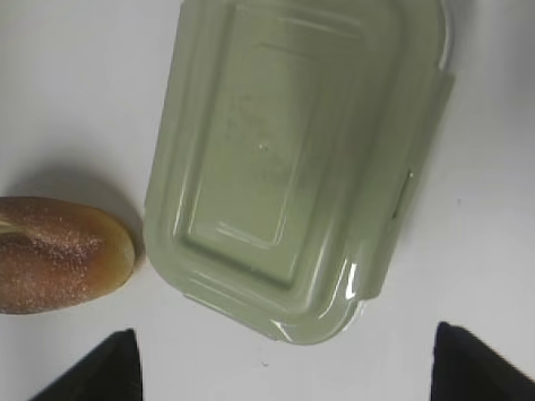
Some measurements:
### Distance, please: fingertips to the bread. [millimetres] Just the number.
197

### How far ahead along the tool axis is the lunch box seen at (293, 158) from the TCP? [millimetres] Just the number.
94

### lateral/vertical alignment correction for the lunch box
[millimetres] Just the number. Count right and up as positive.
[5, 21]

